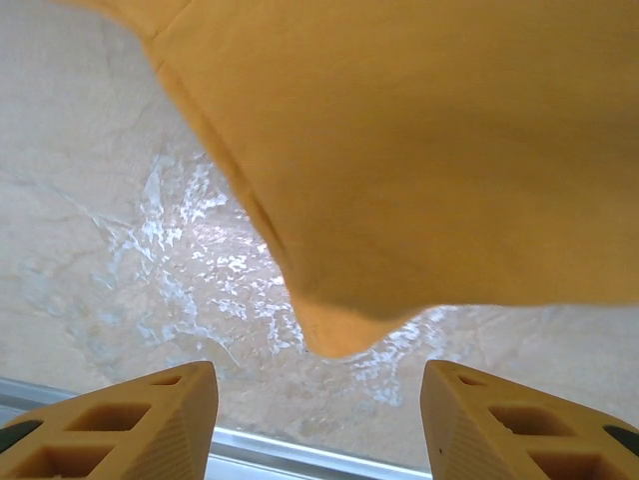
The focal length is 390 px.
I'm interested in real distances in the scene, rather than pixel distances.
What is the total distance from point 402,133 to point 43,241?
5.69 inches

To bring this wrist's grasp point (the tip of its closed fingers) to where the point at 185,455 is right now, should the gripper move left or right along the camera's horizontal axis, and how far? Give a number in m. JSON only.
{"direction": "left", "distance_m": 0.026}

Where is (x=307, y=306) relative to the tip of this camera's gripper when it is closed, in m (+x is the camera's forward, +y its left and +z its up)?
(0.037, 0.004, 0.011)

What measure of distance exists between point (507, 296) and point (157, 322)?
0.13 metres

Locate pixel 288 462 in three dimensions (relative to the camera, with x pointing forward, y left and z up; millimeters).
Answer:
(170, 13, -98)

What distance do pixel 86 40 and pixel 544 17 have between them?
13.5cm

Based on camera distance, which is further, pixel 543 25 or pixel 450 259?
pixel 450 259

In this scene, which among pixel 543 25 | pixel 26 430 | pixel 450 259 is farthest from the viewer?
pixel 450 259

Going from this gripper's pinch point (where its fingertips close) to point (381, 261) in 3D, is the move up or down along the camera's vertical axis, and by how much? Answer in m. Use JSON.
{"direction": "up", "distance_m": 0.026}

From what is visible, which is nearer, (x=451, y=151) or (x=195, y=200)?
(x=451, y=151)

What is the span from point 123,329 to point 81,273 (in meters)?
0.03

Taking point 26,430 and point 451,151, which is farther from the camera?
point 451,151

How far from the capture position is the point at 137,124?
0.433 feet

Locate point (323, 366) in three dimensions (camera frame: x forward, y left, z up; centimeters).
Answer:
(15.1, -0.3, -4.9)

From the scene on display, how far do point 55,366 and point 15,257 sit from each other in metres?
0.05

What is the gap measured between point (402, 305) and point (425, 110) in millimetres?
60

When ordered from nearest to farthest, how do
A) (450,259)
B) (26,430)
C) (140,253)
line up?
1. (26,430)
2. (450,259)
3. (140,253)

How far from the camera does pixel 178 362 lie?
0.538ft

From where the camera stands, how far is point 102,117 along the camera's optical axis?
5.26 inches

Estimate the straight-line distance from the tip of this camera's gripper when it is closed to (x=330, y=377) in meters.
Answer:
0.06

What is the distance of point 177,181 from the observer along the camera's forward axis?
136 millimetres

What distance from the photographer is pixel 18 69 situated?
5.25 inches

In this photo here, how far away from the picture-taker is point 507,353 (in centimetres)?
13.5

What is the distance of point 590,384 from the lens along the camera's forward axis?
13.3 cm

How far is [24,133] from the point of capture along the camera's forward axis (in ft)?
0.46

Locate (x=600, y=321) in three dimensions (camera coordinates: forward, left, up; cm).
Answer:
(12.5, -9.1, -2.7)

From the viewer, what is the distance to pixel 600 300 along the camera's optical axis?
117 mm
